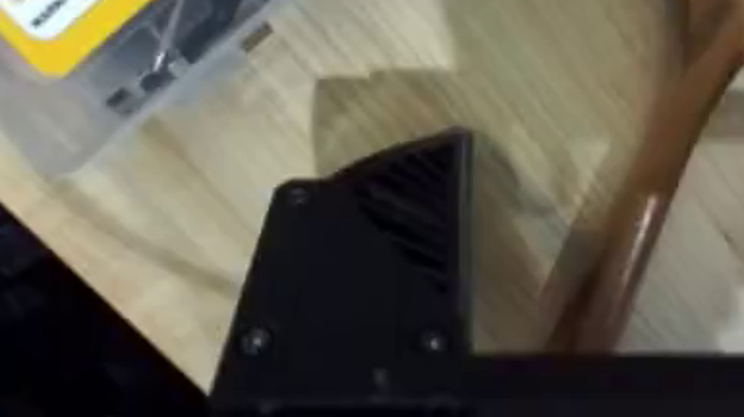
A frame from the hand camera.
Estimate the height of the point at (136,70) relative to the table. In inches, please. 1.4 inches
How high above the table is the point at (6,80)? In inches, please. 1.5 inches
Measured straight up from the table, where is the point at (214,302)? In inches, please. 0.0 inches
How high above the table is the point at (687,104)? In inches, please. 0.6 inches
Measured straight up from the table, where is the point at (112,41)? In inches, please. 1.5 inches
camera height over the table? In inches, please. 7.8 inches
